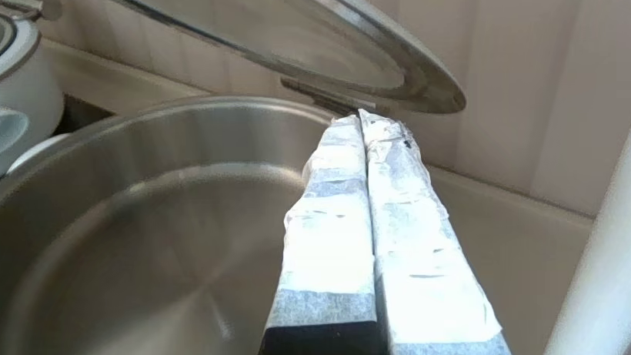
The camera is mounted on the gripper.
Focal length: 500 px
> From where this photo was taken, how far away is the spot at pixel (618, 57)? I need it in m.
Around 0.336 m.
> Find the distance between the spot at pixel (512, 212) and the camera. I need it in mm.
It's about 451 mm away.
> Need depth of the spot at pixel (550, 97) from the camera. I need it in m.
Roughly 0.382 m.
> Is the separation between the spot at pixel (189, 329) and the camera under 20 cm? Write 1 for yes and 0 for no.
0
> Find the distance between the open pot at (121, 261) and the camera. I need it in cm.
I'd say 42.5 cm.
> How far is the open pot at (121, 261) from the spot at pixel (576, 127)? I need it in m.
~0.392 m
